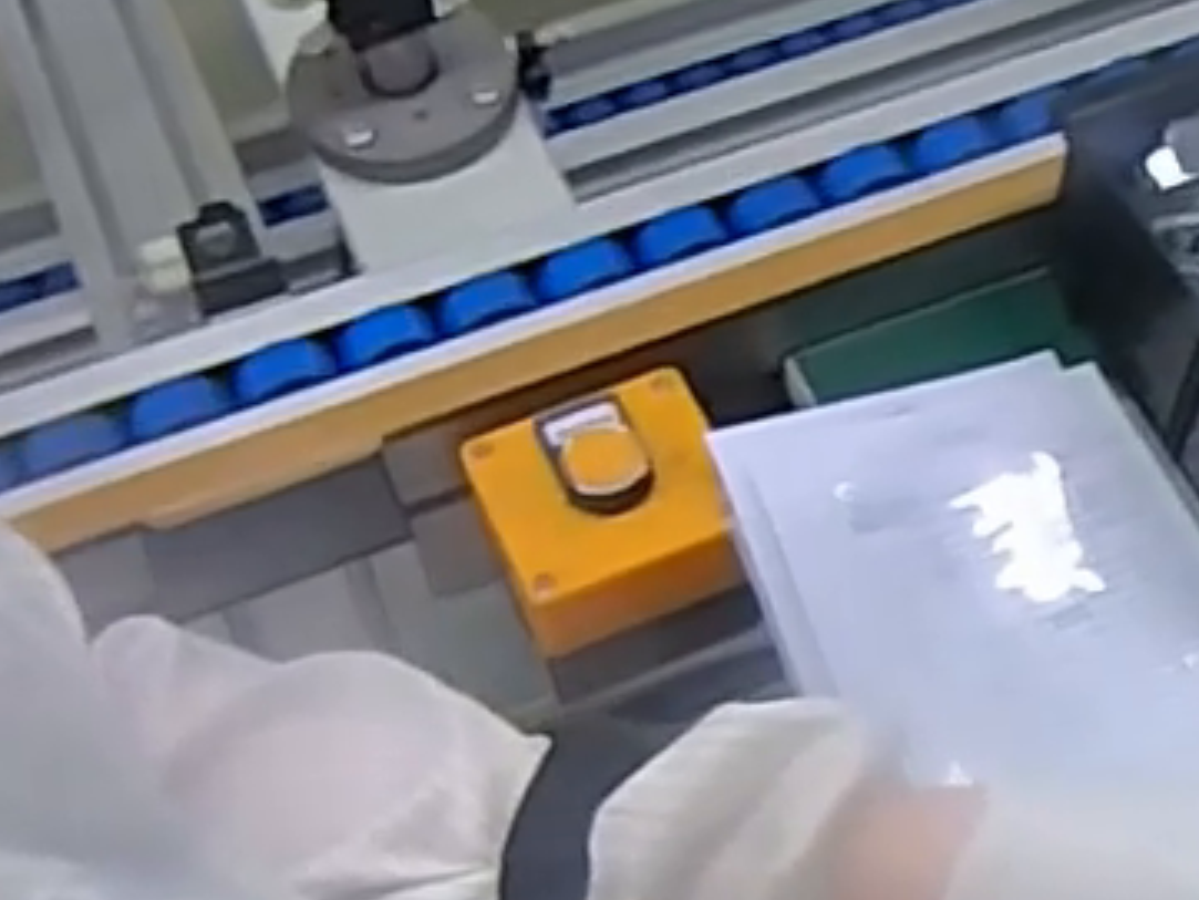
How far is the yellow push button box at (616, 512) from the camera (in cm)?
60.9
